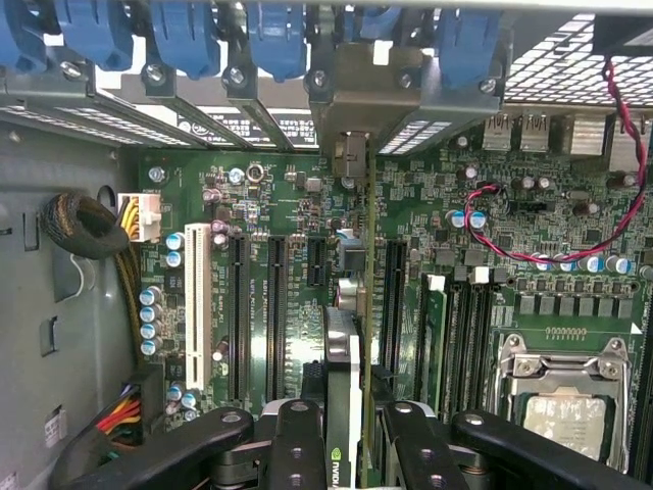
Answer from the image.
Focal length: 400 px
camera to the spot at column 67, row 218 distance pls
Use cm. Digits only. 15.1
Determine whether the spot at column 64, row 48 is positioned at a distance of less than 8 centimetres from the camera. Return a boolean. false
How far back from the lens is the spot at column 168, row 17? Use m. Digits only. 0.082
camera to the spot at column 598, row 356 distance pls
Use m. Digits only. 0.216
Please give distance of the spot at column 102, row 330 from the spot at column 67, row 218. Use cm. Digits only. 6.9
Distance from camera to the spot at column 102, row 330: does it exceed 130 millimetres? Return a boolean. true
